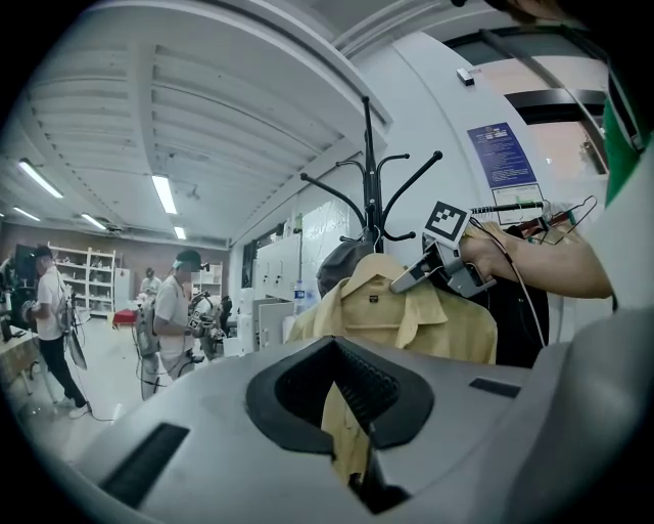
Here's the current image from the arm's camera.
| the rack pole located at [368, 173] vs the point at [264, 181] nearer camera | the rack pole located at [368, 173] |
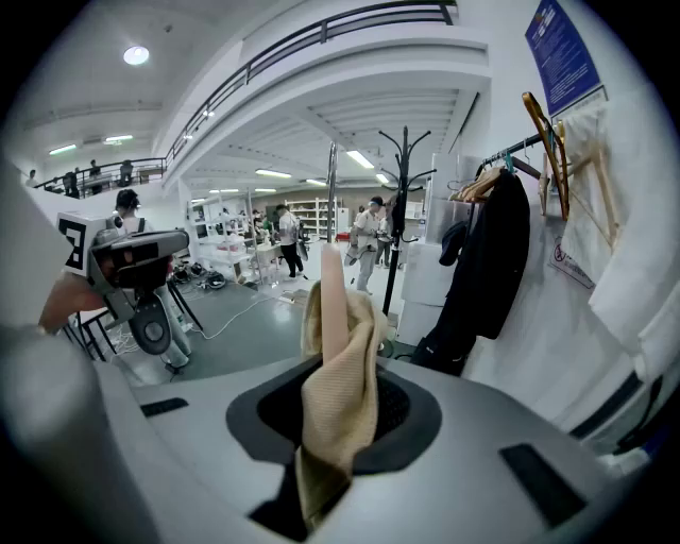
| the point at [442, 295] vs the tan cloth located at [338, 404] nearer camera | the tan cloth located at [338, 404] |
